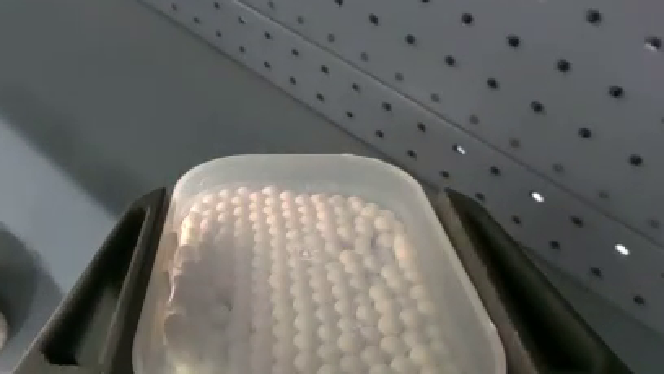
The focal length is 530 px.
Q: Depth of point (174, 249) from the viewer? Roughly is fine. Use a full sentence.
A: Relative to the camera, point (174, 249) sits at a depth of 12 cm.
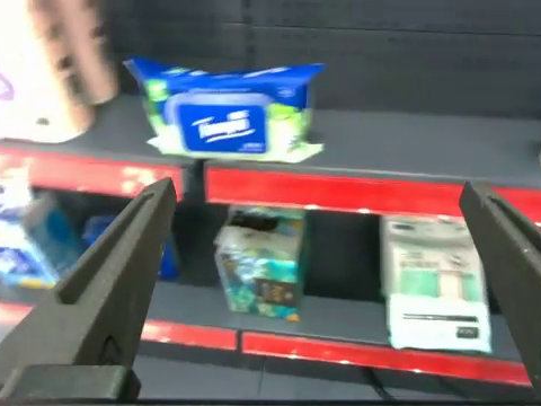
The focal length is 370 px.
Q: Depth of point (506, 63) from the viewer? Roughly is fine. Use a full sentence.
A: Relative to the camera, point (506, 63) sits at a depth of 59 cm.
